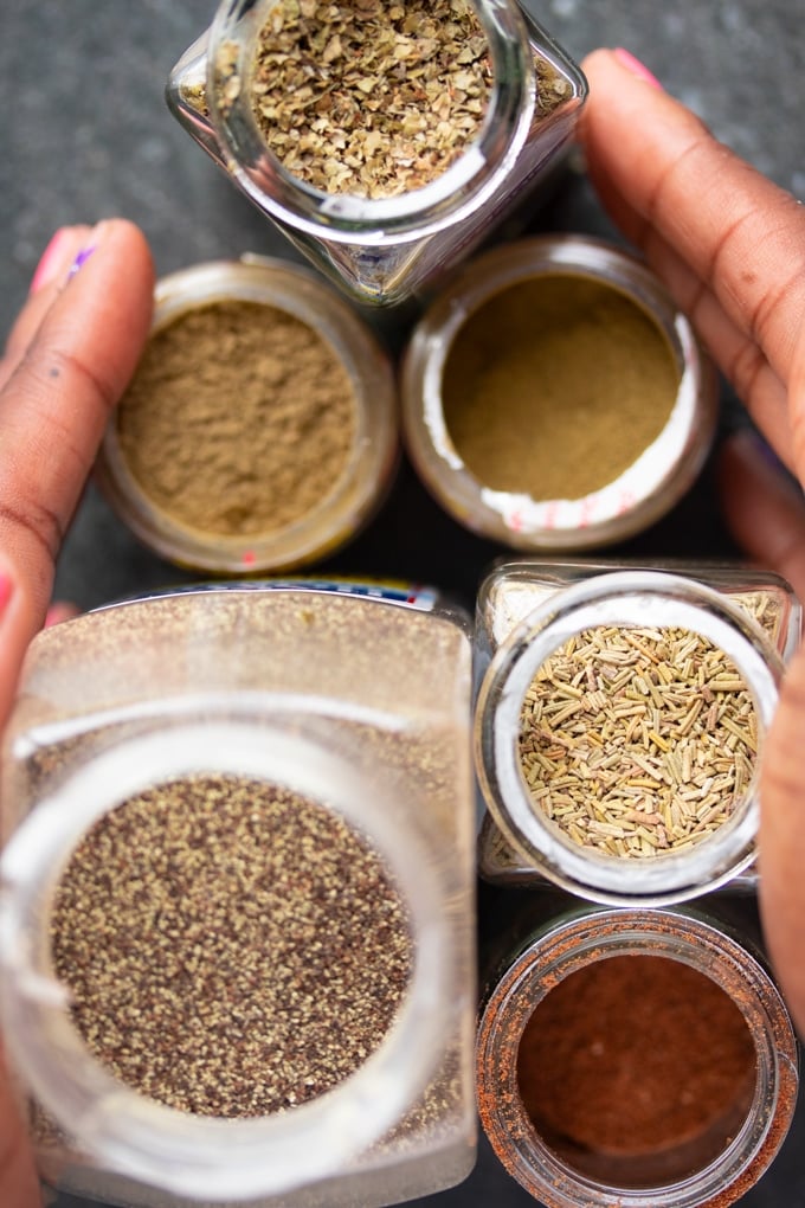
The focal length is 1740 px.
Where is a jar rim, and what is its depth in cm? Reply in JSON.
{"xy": [506, 713], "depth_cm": 21.6}
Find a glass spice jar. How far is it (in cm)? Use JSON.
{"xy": [626, 724], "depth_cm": 22.5}
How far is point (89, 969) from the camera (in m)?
0.21
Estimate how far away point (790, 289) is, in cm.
23.4
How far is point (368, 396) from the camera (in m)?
0.28
